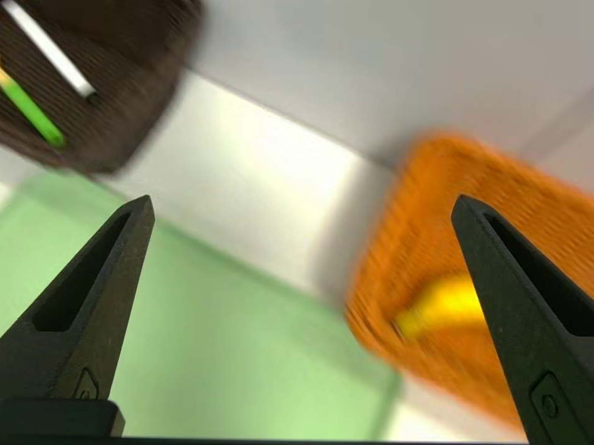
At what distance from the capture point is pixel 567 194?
337 mm

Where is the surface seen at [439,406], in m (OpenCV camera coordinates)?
(0.120, 0.156, 0.350)

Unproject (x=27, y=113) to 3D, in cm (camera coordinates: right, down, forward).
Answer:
(-26.6, -10.8, 37.8)

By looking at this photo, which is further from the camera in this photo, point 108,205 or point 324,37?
point 108,205

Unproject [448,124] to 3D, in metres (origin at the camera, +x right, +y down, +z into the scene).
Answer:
(0.128, -0.083, 0.355)

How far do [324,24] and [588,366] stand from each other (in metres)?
0.316

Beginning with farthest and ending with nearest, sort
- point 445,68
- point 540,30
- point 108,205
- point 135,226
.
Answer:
point 108,205 → point 445,68 → point 540,30 → point 135,226

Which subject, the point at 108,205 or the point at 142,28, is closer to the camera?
the point at 108,205

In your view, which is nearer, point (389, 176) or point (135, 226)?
point (135, 226)

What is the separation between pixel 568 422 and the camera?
7.4cm

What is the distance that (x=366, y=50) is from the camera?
329 mm

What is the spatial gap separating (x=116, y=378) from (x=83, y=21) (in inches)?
14.41

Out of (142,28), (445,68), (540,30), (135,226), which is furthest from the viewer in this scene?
(142,28)

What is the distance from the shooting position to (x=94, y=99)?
1.335 feet

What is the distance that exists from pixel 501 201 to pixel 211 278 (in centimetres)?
26.7

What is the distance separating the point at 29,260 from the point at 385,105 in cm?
34.7

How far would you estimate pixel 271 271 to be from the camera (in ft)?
1.226

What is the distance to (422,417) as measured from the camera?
34.4cm

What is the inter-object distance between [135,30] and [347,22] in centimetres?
22.4

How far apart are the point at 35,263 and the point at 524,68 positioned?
414 mm

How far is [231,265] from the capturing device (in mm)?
369

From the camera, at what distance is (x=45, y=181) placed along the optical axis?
14.59 inches

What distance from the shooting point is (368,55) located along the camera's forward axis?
0.333 meters
